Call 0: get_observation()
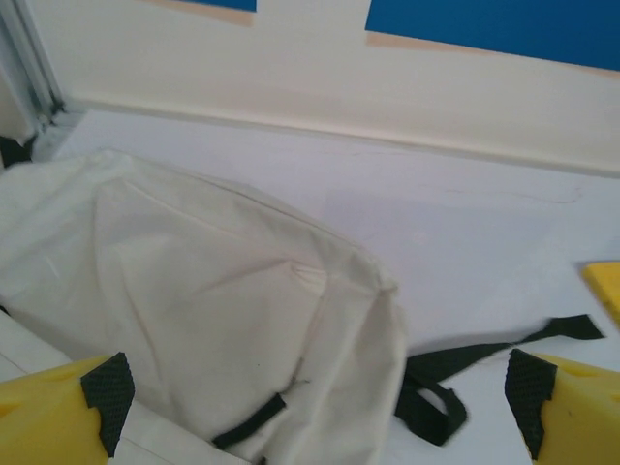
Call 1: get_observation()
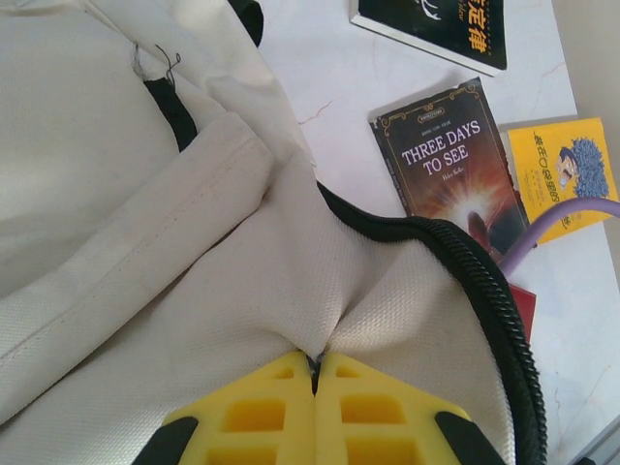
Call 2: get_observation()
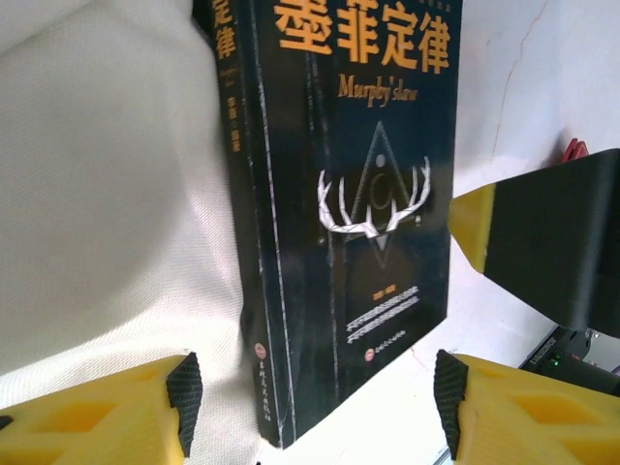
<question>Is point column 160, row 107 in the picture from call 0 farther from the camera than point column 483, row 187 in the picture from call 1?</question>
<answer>yes</answer>
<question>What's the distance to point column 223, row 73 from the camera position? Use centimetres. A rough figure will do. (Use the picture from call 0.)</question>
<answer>47cm</answer>
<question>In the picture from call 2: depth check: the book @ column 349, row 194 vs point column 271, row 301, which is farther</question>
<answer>the book @ column 349, row 194</answer>
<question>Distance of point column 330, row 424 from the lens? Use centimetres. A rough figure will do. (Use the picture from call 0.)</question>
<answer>24cm</answer>
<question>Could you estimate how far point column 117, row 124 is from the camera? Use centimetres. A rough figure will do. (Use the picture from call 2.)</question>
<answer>10cm</answer>
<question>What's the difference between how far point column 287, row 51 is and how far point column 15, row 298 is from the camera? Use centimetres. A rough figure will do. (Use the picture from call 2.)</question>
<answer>3cm</answer>
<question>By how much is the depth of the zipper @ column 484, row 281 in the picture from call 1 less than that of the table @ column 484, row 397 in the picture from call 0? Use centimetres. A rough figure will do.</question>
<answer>21cm</answer>
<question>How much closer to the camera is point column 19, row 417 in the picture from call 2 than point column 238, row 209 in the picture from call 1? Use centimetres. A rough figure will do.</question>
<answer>15cm</answer>
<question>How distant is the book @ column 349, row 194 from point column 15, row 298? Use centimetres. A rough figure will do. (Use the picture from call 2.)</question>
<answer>12cm</answer>
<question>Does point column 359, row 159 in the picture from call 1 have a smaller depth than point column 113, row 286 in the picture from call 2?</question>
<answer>no</answer>
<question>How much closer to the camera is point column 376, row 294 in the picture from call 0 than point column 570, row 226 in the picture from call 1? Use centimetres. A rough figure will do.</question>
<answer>18cm</answer>
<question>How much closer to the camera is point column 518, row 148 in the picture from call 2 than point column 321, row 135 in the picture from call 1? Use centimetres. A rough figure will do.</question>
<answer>6cm</answer>
